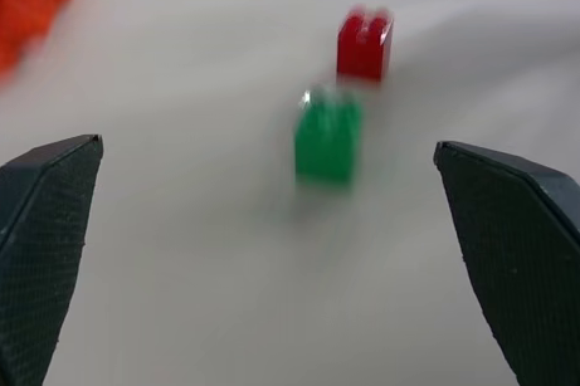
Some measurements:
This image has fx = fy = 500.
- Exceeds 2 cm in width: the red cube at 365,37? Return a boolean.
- True
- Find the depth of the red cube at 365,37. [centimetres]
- 32.7 cm.
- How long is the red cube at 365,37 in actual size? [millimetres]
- 49 mm.
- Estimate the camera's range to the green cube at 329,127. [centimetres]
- 26.1 cm.
